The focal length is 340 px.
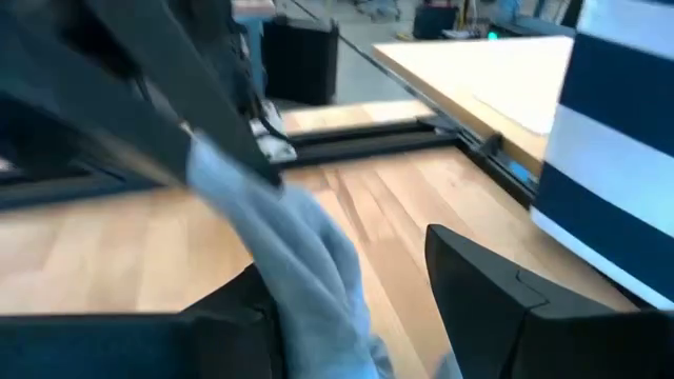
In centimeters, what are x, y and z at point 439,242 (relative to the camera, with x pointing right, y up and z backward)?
(2.8, -1.5, -9.3)

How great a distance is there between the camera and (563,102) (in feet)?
1.044

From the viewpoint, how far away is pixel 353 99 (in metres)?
2.732

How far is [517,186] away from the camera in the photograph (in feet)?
1.571

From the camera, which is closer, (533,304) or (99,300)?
(533,304)

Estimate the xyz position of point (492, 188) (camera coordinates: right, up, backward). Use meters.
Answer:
(0.229, -0.001, -0.496)

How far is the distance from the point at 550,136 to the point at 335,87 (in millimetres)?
2362

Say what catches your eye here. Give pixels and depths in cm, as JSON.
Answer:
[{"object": "grey cloth", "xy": [305, 253], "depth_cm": 8.1}, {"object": "grey T-shirt", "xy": [216, 158], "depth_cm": 6.9}]

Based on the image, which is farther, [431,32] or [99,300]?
[431,32]

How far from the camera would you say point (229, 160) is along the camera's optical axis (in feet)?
0.228

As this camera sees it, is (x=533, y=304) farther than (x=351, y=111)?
No

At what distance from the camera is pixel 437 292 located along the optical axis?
0.315 feet

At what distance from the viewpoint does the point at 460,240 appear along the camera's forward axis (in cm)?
9.3

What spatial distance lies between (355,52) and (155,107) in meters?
3.940

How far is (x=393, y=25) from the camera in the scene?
460.9 centimetres

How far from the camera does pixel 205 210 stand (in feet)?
1.423

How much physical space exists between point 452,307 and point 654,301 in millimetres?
362

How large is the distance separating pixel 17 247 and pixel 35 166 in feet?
1.298
